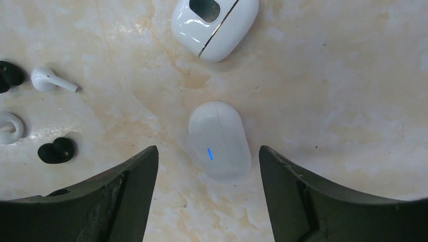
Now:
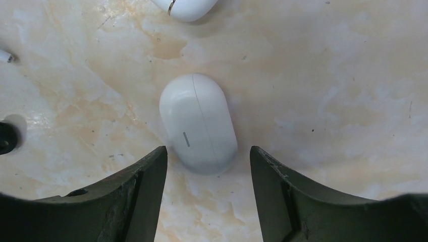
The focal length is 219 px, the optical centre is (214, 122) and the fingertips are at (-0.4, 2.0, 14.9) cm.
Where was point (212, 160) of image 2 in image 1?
[230, 171]
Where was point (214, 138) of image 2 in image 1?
[232, 153]
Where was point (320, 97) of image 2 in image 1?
[322, 119]
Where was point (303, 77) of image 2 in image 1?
[306, 103]
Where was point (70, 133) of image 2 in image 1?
[115, 147]
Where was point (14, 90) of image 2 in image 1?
[76, 112]
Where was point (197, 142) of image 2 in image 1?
[218, 156]
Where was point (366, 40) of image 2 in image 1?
[358, 73]
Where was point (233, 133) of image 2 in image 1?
[248, 149]
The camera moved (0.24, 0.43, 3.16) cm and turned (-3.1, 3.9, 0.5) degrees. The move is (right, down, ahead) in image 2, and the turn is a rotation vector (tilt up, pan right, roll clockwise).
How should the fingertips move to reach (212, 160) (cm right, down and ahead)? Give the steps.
In image 1: (230, 171)
Lens distortion: small
With the camera's turn undone = (230, 171) rotated by (3.1, -3.9, -0.5) degrees = (215, 159)
Shift in x = 215 - 212 = 3 px, too small to triangulate
Estimated depth ≈ 13.5 cm
Right of the camera = (x - centre x) × depth / focal length = (212 - 214) × 13.5 / 219 = -0.1 cm
Down from the camera = (y - centre y) × depth / focal length = (160 - 122) × 13.5 / 219 = 2.3 cm
From the fingertips = (right, down, depth) - fingertips = (-0.1, 2.3, 13.5) - (-0.4, 2.0, 14.9) = (0.3, 0.3, -1.4) cm
Is that point where the fingertips would close? yes
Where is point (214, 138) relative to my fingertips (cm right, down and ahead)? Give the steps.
In image 1: (232, 153)
Lens distortion: small
With the camera's turn undone = (232, 153) rotated by (3.1, -3.9, -0.5) degrees = (217, 141)
Shift in x = 217 - 214 = 3 px, too small to triangulate
Estimated depth ≈ 13.4 cm
Right of the camera = (x - centre x) × depth / focal length = (214 - 214) × 13.4 / 219 = 0.0 cm
Down from the camera = (y - centre y) × depth / focal length = (138 - 122) × 13.4 / 219 = 1.0 cm
From the fingertips = (right, down, depth) - fingertips = (0.0, 1.0, 13.4) - (-0.4, 2.0, 14.9) = (0.4, -1.0, -1.5) cm
Is that point where the fingertips would close? no
